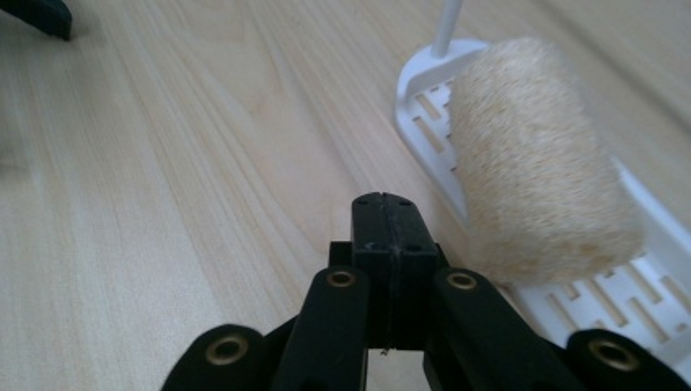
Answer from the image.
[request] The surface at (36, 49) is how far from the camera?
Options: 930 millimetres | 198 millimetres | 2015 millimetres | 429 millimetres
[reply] 198 millimetres
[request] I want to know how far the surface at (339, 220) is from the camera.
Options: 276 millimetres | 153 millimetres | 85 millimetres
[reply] 153 millimetres
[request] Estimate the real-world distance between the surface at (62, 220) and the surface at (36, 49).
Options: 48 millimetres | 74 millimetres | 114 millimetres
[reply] 114 millimetres
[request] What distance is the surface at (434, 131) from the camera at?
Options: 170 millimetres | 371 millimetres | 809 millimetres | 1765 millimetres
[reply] 170 millimetres
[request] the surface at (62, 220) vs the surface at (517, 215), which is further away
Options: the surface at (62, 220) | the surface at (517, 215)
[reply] the surface at (62, 220)
